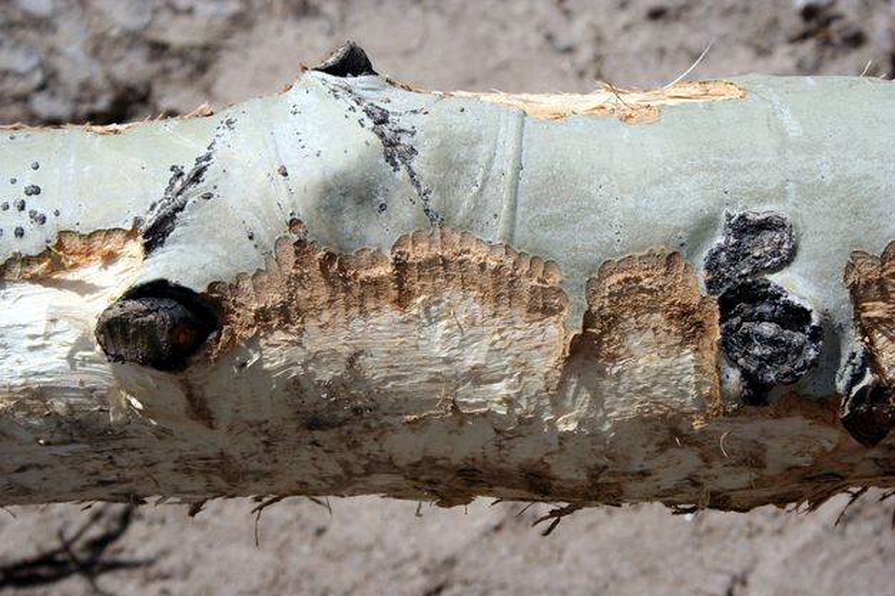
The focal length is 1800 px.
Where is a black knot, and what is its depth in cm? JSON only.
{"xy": [156, 325], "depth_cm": 40.0}
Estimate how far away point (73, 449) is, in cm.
43.6
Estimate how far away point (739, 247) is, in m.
0.403
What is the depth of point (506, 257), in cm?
40.8
